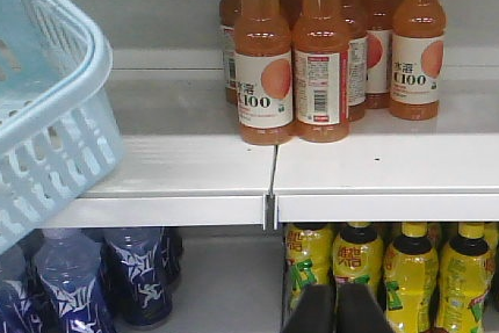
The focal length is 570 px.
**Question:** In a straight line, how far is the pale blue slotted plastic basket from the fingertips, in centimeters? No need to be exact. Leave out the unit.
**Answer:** 43

